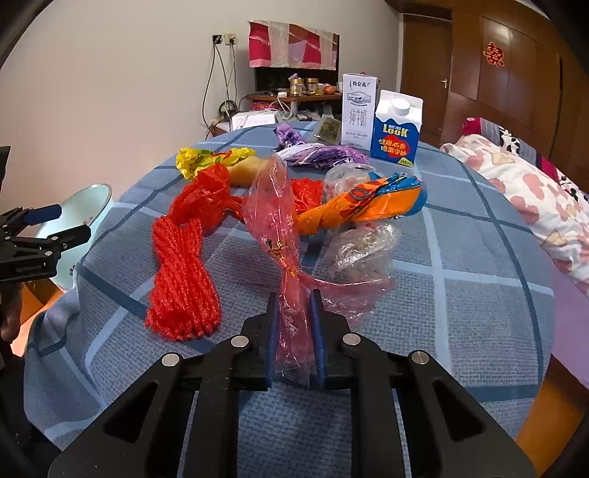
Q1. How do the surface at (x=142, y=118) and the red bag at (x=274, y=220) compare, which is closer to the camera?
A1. The red bag at (x=274, y=220)

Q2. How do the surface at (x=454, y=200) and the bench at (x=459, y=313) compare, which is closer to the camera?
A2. The bench at (x=459, y=313)

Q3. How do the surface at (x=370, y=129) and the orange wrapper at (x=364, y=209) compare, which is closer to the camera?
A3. The orange wrapper at (x=364, y=209)

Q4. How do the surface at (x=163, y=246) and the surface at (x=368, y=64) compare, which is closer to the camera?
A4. The surface at (x=163, y=246)

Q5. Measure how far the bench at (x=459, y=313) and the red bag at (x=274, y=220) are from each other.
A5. About 147 millimetres

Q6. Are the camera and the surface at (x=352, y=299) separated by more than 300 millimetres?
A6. No

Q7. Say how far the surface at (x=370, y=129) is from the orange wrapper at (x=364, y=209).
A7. About 258 millimetres

